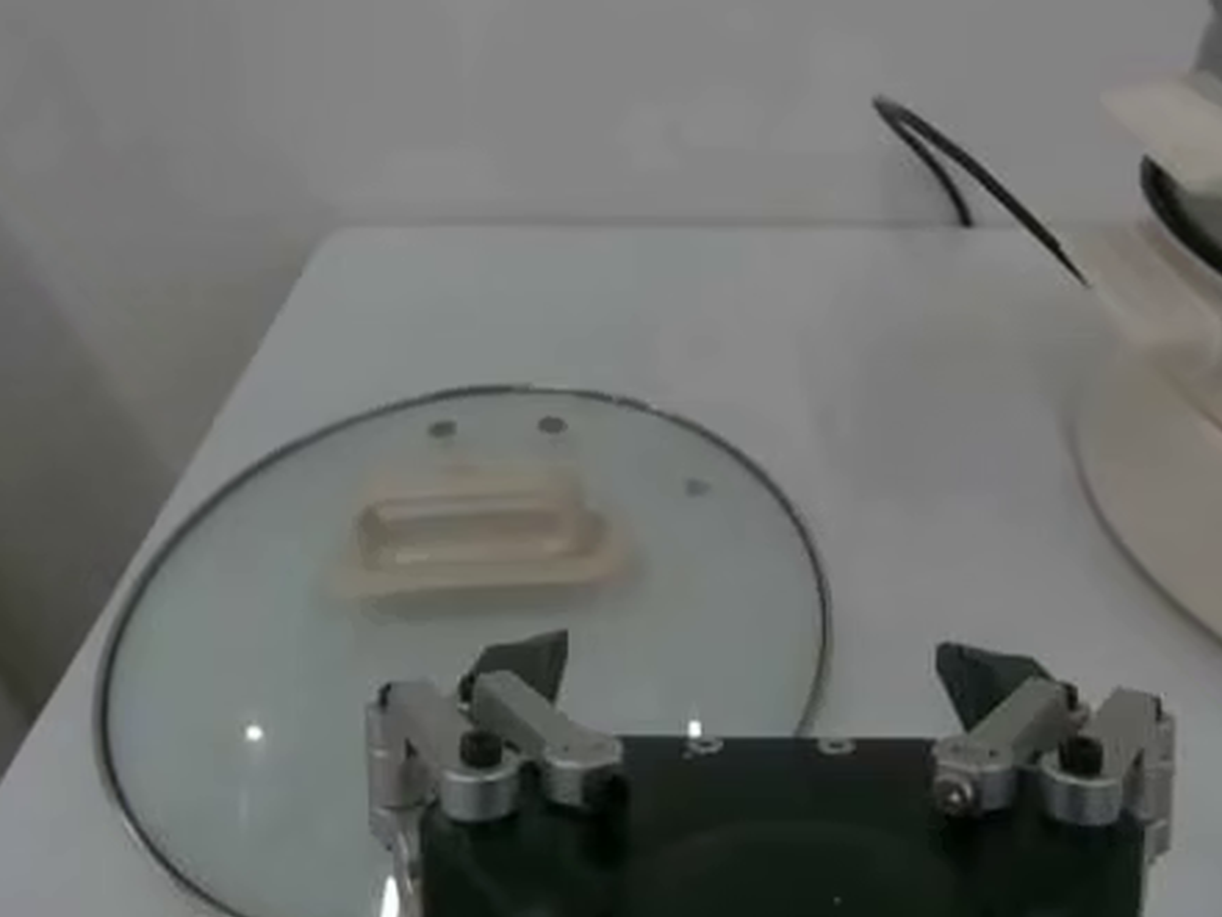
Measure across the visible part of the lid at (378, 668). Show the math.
Actual size ≈ 28.2 cm
Edges: (115, 797), (765, 479)
Size in the image = √((765 − 115)² + (797 − 479)²) = 724 px
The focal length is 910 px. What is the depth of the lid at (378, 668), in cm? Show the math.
Distance = focal length × actual size ÷ size in the image = 910 × 28.2 ÷ 724 = 35.4 cm
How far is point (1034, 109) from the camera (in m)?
0.612
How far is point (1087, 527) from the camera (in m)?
0.430
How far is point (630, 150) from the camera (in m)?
0.614
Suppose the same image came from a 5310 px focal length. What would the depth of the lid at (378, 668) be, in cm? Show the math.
Distance = focal length × actual size ÷ size in the image = 5310 × 28.2 ÷ 724 = 206.8 cm
